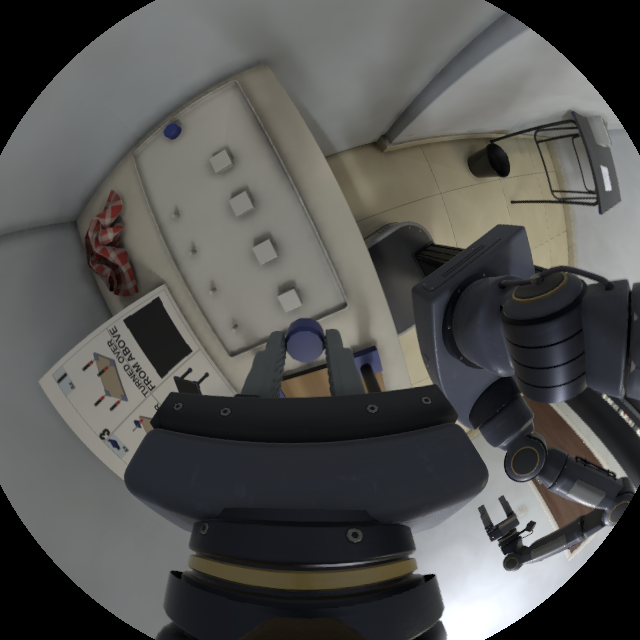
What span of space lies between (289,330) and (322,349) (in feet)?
0.090

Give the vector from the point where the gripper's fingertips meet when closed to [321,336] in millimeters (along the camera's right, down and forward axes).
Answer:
(12, -5, -10)

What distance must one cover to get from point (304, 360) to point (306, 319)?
31mm

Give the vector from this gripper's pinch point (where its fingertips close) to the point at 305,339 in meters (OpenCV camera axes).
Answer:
(0.001, -0.003, -0.013)

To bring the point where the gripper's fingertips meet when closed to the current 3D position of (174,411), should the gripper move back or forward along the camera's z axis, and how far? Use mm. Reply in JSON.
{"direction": "back", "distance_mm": 100}

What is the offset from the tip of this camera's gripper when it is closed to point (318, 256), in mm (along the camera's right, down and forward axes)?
(9, -115, 164)

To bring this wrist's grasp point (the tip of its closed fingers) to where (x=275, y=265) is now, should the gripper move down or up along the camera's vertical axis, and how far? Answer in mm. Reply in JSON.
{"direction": "up", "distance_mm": 102}

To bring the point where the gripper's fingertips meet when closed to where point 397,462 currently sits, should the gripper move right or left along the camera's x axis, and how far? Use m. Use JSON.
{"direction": "right", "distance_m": 0.032}

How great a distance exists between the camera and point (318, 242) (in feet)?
1.041

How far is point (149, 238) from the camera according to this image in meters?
0.296

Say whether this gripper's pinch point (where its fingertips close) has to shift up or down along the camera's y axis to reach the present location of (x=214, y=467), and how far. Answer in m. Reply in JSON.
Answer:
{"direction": "down", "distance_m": 0.023}

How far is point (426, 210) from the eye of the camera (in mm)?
1027

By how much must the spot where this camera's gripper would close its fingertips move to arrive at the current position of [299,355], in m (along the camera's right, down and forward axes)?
(-0.004, 0.009, -0.008)

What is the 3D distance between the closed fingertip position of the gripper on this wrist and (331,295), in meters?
0.199

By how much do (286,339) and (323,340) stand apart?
26 mm

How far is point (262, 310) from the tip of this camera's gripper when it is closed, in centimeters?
21.4

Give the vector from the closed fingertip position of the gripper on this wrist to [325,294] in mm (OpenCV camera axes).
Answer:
(20, -58, 187)

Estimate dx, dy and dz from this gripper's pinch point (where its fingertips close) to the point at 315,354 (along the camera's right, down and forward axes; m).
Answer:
(0.008, 0.008, -0.008)

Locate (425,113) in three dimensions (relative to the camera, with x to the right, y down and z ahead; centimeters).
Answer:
(39.0, -76.4, 47.1)

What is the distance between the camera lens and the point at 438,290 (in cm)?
29.7
